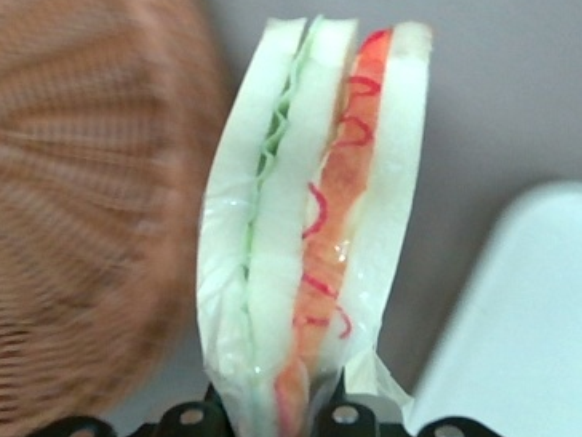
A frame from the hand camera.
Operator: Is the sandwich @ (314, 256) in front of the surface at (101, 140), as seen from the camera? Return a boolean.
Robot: true
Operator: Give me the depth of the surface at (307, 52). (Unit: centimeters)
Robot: around 16.6 centimeters
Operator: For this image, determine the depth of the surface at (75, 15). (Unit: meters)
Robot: around 0.272 meters
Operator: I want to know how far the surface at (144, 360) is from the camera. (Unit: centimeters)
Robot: around 27.2 centimeters
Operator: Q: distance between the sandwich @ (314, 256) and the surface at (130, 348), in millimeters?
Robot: around 165 millimeters
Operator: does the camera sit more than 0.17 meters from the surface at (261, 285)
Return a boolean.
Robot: false
